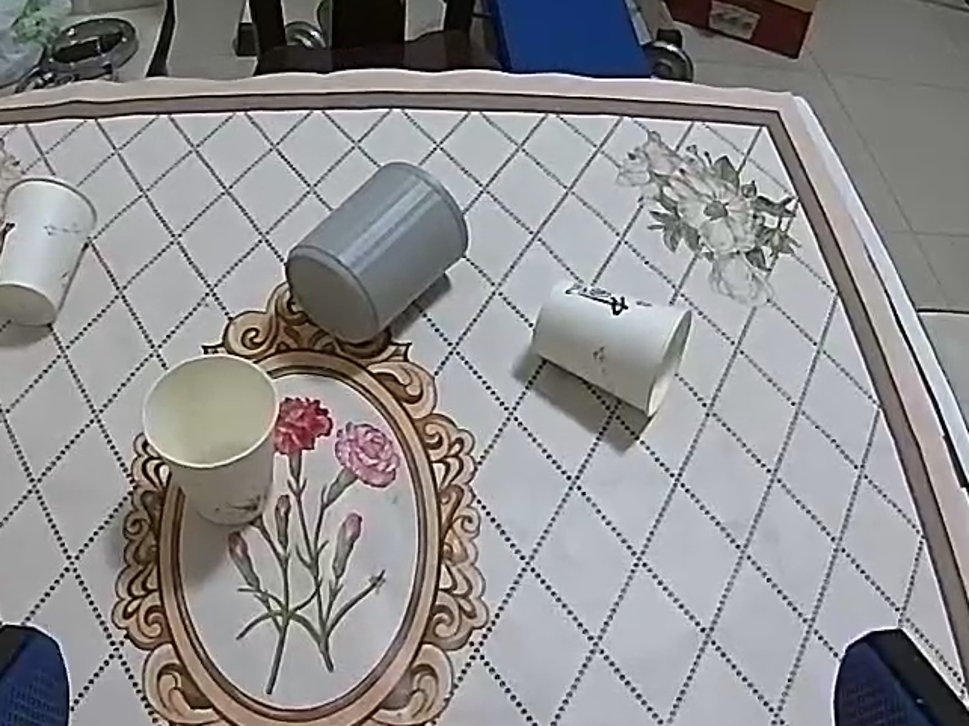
(1) Pick the item nearer the photo's right edge: the white cup located at [612, 346] or the grey cup located at [376, 248]?
Solution: The white cup
(2) Reading the image from its right edge, does the cream paper cup located at [215, 436] come later than the grey cup located at [376, 248]?
Solution: Yes
(3) If this photo were mirrored left-to-right, would the cream paper cup located at [215, 436] then appear to the left of the white cup located at [612, 346]?
Solution: No
(4) A scan reads the image's pixels row by row starting from the top. Which does it reach first, the grey cup located at [376, 248] or the cream paper cup located at [215, 436]?
Solution: The grey cup
